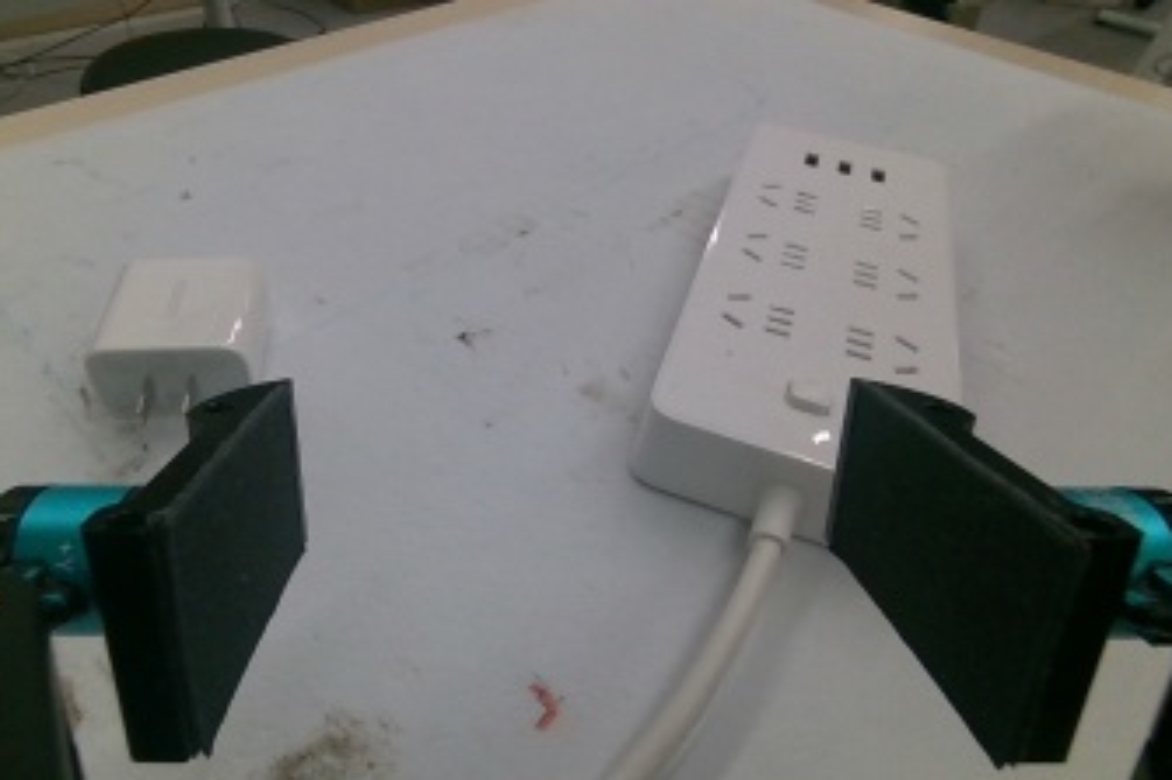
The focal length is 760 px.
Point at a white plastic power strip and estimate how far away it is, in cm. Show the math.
Pixel: (816, 309)
Edge pixels: (692, 290), (958, 379)
Size in the image = sqrt((958 - 692)^2 + (379 - 290)^2) = 280 px
True size: about 8.5 cm
Distance = focal length * true size / size in the image = 760 * 8.5 / 280 = 23.1 cm
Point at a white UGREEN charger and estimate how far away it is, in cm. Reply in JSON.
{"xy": [183, 327], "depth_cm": 22.7}
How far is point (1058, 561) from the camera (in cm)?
6.7
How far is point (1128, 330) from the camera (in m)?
0.304
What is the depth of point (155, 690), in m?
0.070
